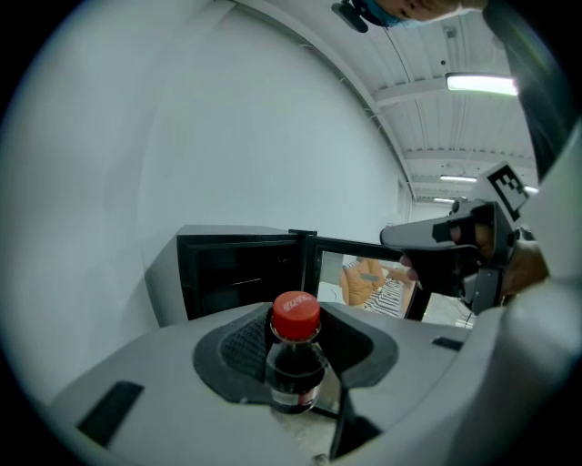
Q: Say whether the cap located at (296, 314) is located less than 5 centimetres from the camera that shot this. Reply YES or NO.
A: NO
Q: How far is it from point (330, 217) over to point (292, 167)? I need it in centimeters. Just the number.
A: 53.5
